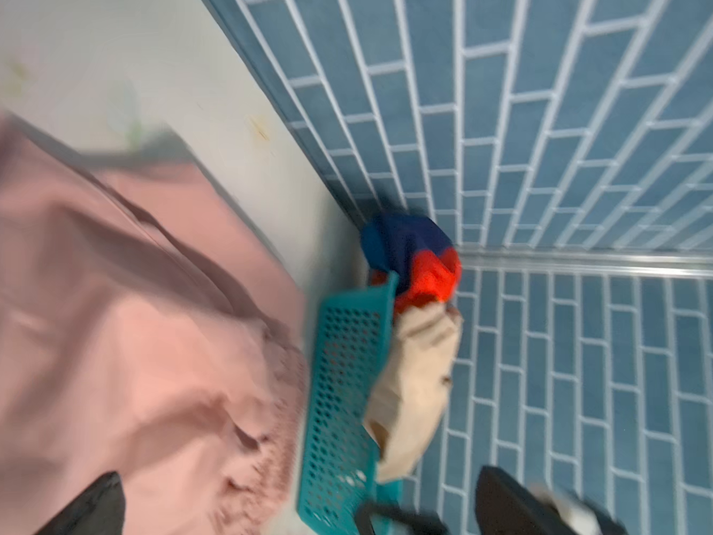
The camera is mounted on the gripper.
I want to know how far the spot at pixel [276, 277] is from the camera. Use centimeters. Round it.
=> 37
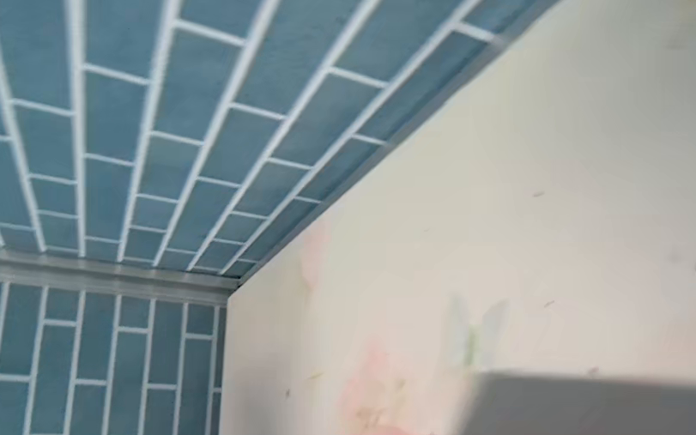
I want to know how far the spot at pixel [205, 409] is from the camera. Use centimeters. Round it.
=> 73
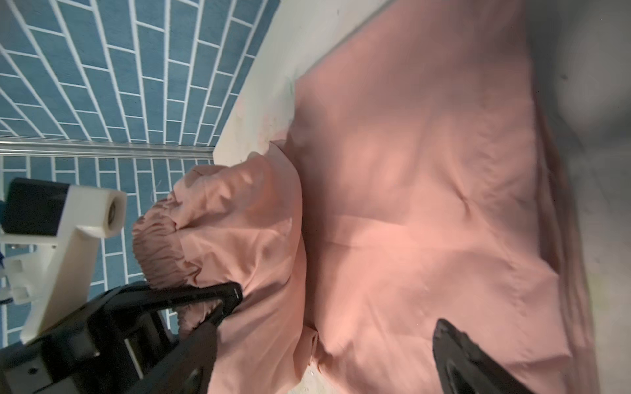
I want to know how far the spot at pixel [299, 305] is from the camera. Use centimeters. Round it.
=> 20
